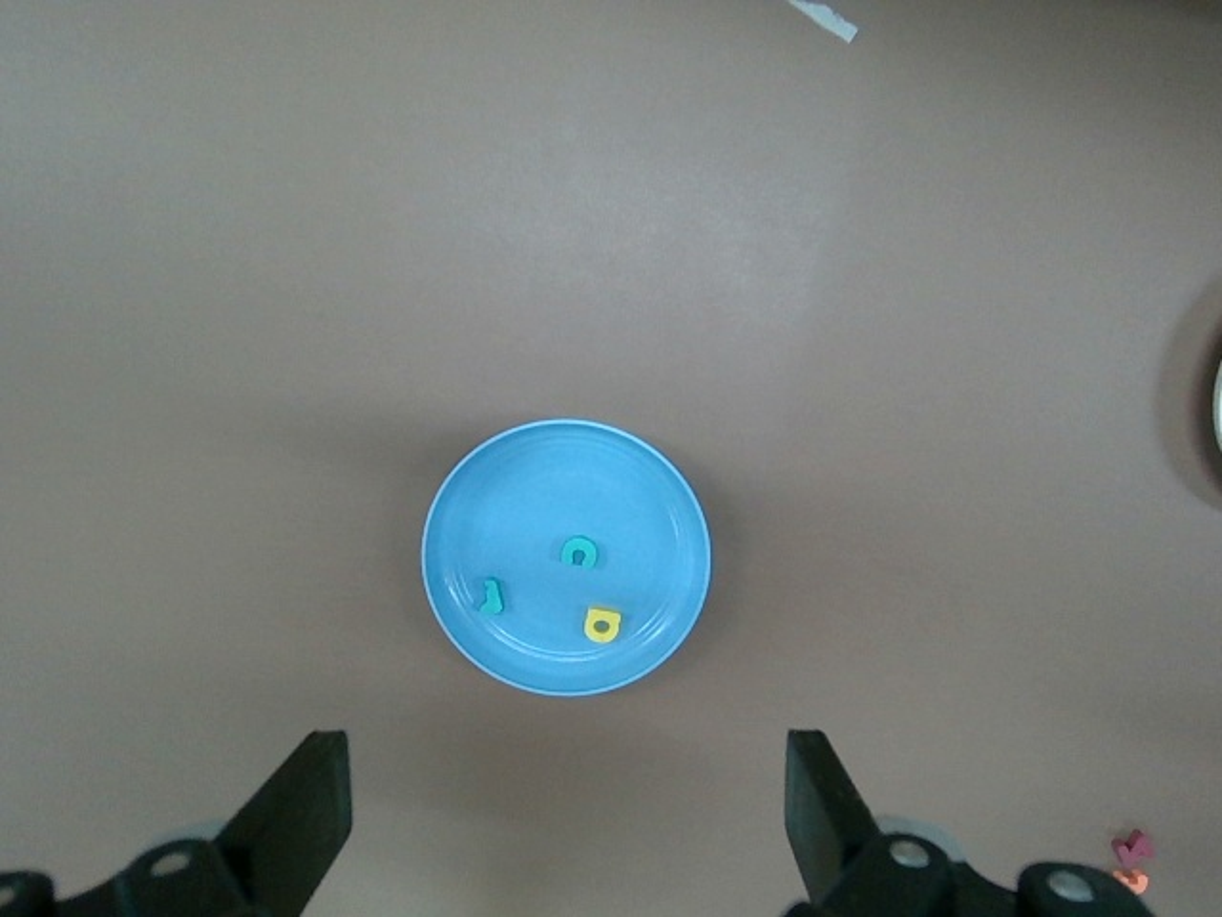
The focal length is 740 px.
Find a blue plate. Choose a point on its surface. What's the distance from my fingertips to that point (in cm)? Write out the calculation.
Where the fingertips would meet: pixel (570, 746), depth ≈ 16.4 cm
Blue plate: pixel (566, 554), depth ≈ 52.6 cm
Forward = object depth - fingertip depth = 52.6 - 16.4 = 36.2 cm
Right of the fingertips ≈ -2.6 cm
Down from the fingertips ≈ 0.0 cm
Distance = √(forward² + right² + down²) = √(36.2² + (-2.6)² + 0.0²) = 36.3 cm
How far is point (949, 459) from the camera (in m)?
0.52
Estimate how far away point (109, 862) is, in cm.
57.9
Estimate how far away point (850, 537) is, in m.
0.53
